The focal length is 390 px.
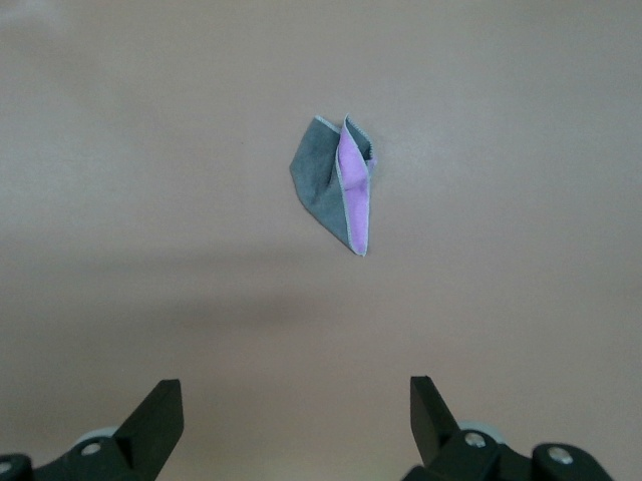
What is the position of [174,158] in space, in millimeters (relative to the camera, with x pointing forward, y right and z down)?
(609, -235, -131)

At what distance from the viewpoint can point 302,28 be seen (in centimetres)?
58.2

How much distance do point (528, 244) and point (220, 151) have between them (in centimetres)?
50.9

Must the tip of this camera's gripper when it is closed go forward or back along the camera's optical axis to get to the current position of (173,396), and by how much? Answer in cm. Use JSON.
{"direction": "back", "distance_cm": 2.3}

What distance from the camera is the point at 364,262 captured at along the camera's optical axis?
24.61 inches

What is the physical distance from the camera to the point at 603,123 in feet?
1.933

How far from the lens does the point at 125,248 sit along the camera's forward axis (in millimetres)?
628

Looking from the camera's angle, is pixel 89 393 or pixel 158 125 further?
pixel 89 393

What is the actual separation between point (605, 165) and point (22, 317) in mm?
976

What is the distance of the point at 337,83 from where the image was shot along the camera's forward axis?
1.940 feet

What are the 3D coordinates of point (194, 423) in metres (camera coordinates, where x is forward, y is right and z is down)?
(0.664, -0.223, 0.313)

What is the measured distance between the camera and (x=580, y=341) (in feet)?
2.082

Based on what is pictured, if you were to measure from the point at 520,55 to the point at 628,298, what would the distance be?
0.424 m

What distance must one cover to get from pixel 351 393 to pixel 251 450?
8.01 inches

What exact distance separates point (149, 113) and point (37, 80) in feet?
0.593

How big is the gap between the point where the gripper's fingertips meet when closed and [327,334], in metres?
0.486

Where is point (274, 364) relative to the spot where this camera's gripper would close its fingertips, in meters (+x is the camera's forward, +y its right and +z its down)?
(0.485, -0.071, 0.145)

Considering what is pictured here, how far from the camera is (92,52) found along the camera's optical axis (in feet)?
1.937

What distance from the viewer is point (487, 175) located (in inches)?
23.77

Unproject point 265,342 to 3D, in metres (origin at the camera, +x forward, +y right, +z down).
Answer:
(0.644, -0.097, 0.166)

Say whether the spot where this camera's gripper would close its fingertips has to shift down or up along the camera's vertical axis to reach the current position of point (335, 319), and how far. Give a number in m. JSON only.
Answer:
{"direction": "down", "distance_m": 0.067}

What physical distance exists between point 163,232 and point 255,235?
0.150 meters

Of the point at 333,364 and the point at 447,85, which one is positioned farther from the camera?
the point at 333,364

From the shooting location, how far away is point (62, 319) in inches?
25.39
